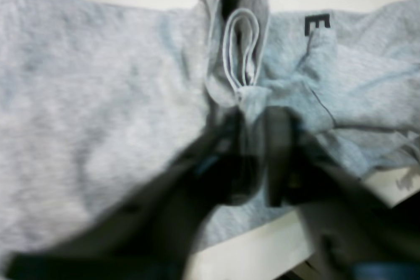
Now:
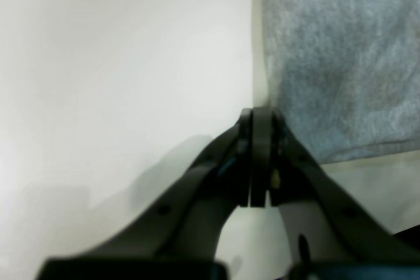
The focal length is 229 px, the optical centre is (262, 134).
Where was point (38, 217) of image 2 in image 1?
out of view
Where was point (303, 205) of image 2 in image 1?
on the gripper
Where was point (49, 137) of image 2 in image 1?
out of view
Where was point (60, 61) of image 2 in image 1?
out of view
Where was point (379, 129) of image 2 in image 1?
hidden
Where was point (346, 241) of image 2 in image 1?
on the gripper
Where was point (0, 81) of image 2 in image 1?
out of view
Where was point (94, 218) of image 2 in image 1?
out of view
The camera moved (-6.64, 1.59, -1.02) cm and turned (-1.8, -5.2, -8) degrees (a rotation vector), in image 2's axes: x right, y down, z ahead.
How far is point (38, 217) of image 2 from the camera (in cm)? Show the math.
Same point in image 1: out of view, so can't triangulate
Depth by eye ~ 12.1 cm
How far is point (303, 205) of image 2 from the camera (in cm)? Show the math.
Same point in image 1: it moves with the camera, so can't triangulate
Depth by eye ~ 7.8 cm
